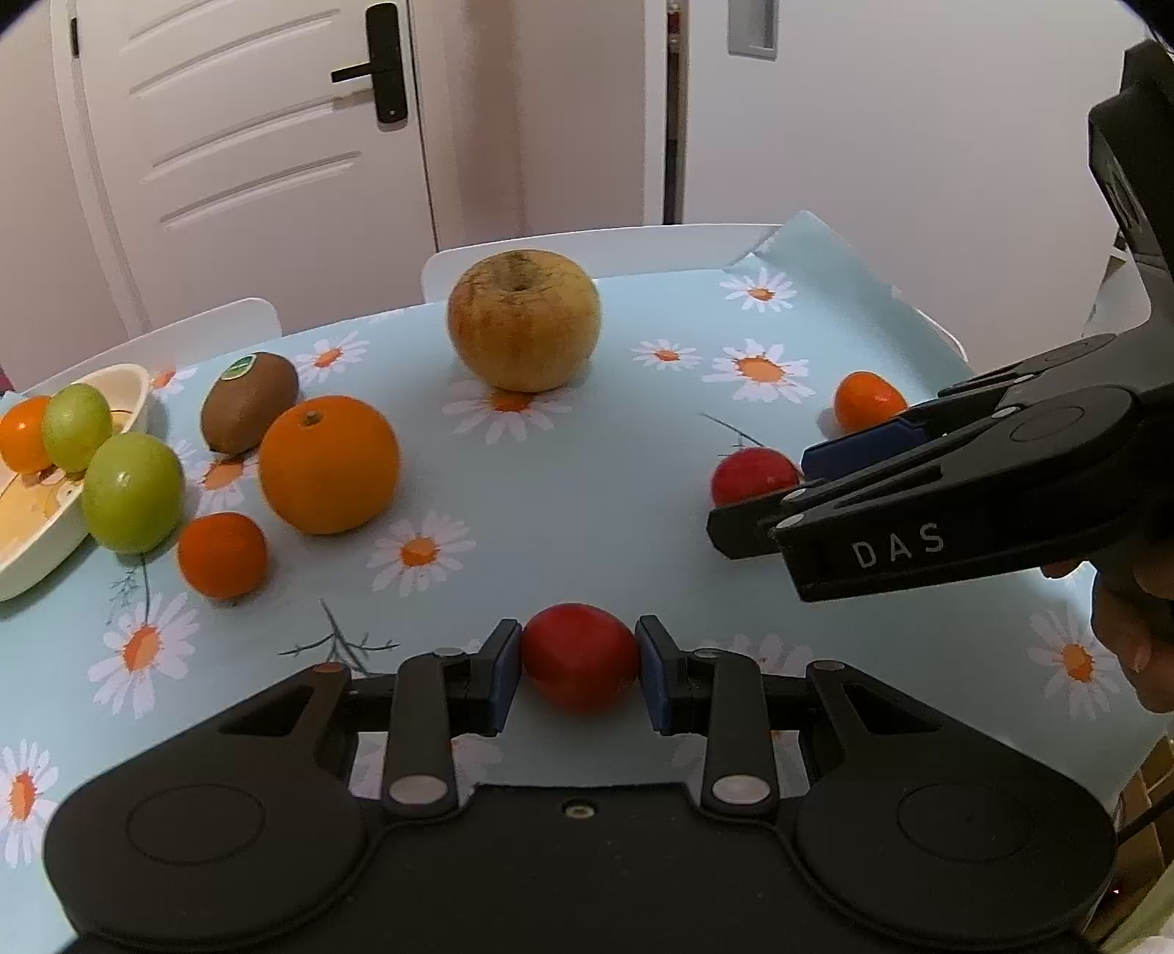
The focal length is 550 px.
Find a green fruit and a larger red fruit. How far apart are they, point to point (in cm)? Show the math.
Green fruit: at (132, 494), depth ≈ 17.2 cm
Larger red fruit: at (580, 657), depth ≈ 13.4 cm
Offset across the image ≈ 19.3 cm
Depth offset = 17.2 - 13.4 = 3.8 cm
Straight-line distance = sqrt(offset across the image^2 + depth offset^2) = sqrt(19.3^2 + 3.8^2) = 19.7 cm
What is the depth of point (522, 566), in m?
0.190
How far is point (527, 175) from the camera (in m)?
0.902
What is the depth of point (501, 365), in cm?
23.4
